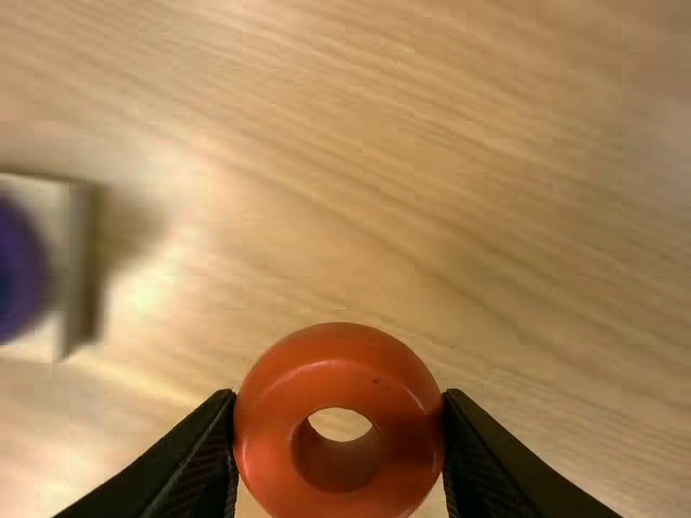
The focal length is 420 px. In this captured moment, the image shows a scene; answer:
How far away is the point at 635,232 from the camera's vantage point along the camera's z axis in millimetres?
193

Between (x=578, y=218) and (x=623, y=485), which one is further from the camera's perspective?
(x=623, y=485)

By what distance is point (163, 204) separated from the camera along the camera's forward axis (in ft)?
0.652

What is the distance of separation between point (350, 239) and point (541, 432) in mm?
141

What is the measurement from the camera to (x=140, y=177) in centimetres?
19.7

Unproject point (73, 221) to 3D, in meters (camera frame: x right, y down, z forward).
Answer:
(-0.117, -0.017, 0.184)

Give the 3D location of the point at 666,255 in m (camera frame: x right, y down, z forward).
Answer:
(0.154, -0.003, 0.195)

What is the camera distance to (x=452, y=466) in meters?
0.083

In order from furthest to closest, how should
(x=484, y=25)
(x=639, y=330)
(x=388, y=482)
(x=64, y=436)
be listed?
1. (x=64, y=436)
2. (x=639, y=330)
3. (x=484, y=25)
4. (x=388, y=482)

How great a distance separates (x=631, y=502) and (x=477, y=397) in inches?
4.08

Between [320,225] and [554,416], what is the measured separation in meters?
0.154

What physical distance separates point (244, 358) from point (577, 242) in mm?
171

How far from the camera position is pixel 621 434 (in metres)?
0.213

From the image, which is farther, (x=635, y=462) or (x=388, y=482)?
(x=635, y=462)

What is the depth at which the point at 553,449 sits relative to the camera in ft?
0.710

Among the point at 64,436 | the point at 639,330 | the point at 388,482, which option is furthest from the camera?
the point at 64,436

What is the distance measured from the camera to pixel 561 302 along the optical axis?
201mm

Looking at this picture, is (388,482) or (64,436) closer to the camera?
(388,482)

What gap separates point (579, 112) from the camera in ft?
0.603

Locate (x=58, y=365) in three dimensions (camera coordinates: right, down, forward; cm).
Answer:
(-14.7, 5.5, 21.7)

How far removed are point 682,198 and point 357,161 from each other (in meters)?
0.149

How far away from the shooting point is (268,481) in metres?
0.084

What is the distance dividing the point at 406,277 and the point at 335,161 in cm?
6.4
